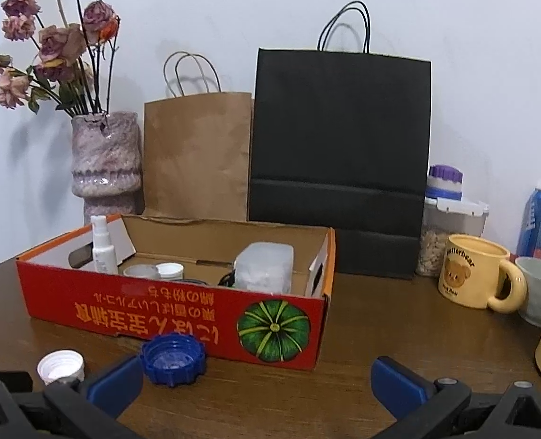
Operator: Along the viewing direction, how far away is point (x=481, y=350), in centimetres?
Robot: Measured from the camera, point (x=481, y=350) is 30.7 centimeters away.
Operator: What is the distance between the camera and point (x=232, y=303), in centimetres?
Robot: Along the camera's viewing axis, point (x=232, y=303) is 27.1 centimeters out.
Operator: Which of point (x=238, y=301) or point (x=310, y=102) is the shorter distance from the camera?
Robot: When point (x=238, y=301) and point (x=310, y=102) are compared by distance to the camera, the closer is point (x=238, y=301).
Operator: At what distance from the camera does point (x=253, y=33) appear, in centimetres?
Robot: The distance between the camera and point (x=253, y=33) comes out to 57.8 centimeters.
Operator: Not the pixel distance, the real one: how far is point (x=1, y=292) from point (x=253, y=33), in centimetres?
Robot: The actual distance between point (x=1, y=292) and point (x=253, y=33) is close to 59.0 centimeters.
